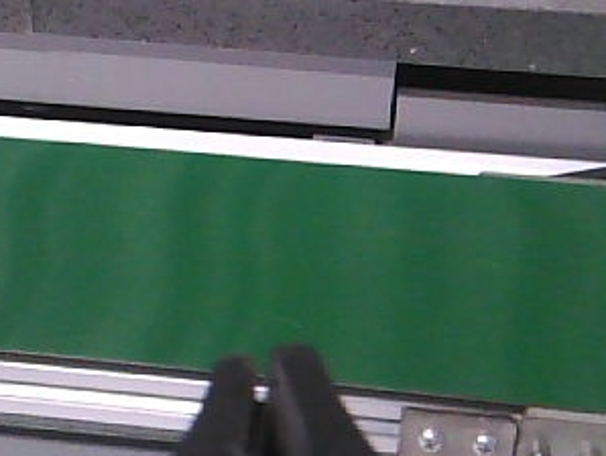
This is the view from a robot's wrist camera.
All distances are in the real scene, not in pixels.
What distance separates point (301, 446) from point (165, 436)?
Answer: 24 centimeters
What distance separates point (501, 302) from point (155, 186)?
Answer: 15 centimeters
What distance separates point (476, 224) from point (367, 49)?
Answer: 21 centimeters
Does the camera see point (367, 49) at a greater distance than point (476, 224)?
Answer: yes
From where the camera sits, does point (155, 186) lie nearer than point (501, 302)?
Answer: no
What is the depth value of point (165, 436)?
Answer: 32 centimeters
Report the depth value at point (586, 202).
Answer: 42 centimeters
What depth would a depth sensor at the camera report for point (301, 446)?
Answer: 9 centimeters
